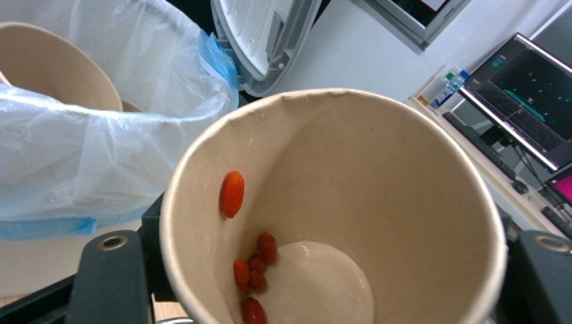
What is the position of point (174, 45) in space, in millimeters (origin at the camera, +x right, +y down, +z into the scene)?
(-97, -103, 257)

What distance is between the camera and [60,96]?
20.4 cm

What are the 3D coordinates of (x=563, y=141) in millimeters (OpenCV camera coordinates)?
(1311, -98, 1373)

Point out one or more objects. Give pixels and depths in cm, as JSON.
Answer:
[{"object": "tilted brown paper cup", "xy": [337, 208], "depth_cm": 12.9}]

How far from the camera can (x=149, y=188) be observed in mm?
186

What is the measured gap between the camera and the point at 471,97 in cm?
160.3

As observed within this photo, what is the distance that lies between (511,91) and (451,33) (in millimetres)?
540

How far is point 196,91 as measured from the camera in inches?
8.95

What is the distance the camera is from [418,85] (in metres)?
1.36

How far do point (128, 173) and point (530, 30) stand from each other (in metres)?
2.06

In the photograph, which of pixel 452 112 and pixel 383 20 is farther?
pixel 452 112

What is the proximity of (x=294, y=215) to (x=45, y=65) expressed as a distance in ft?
0.63

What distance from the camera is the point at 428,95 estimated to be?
55.30 inches

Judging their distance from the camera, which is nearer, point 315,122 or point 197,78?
point 315,122

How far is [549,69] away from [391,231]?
184.3 centimetres

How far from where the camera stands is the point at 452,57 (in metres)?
1.27

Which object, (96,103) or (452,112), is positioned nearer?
(96,103)

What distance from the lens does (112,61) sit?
274 mm
